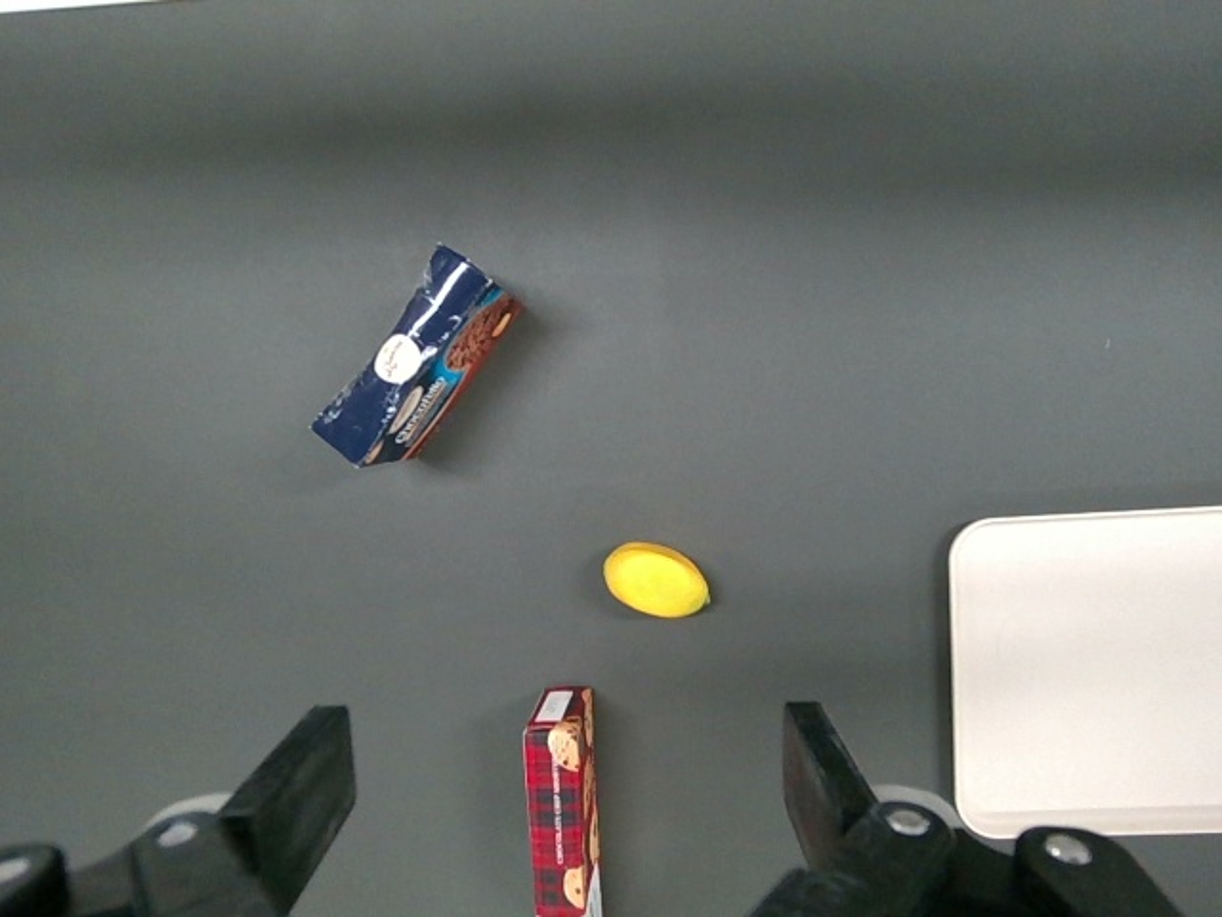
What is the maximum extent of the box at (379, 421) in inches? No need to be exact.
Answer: Estimated 6 inches.
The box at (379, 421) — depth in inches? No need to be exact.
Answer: It's 19 inches away.
